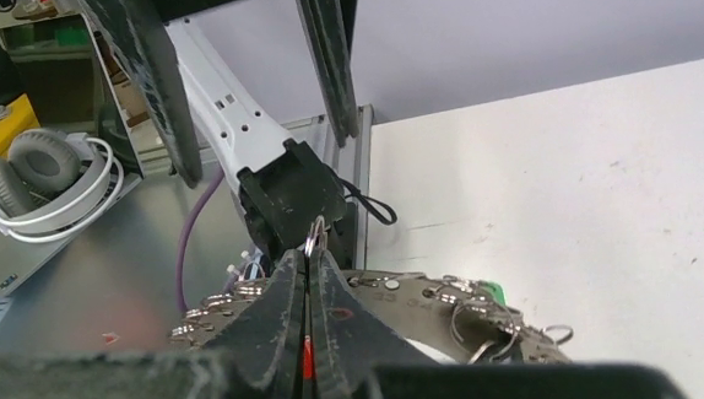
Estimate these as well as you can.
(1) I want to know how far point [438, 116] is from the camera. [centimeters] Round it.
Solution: 70 cm from the camera.
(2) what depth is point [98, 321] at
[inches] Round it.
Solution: About 22 in from the camera.
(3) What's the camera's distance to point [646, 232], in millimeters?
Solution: 475 mm.
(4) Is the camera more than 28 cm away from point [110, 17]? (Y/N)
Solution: N
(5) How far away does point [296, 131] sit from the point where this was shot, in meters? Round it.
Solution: That's 0.77 m.
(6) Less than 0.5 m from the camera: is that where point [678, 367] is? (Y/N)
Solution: Y
